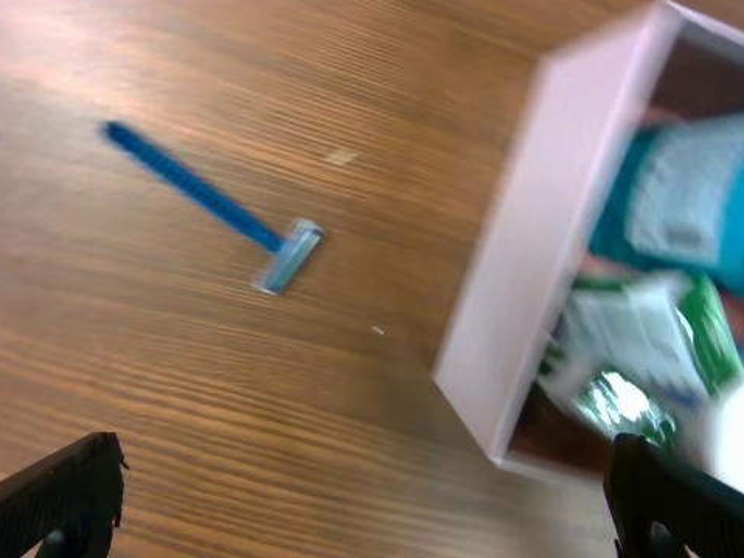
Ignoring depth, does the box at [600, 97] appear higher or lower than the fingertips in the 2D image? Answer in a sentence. In the 2D image, the box at [600, 97] appears higher than the fingertips.
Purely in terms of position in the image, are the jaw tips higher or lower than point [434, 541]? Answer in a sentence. The jaw tips are higher in the image.
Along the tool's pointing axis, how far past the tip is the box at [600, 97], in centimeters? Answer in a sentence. Along where the gripper points, the separation between its tips and the box at [600, 97] is 14.7 centimeters.
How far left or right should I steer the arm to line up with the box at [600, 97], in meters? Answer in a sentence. Relative to the jaws, the side-to-side position of the box at [600, 97] is 0.097 meters right.
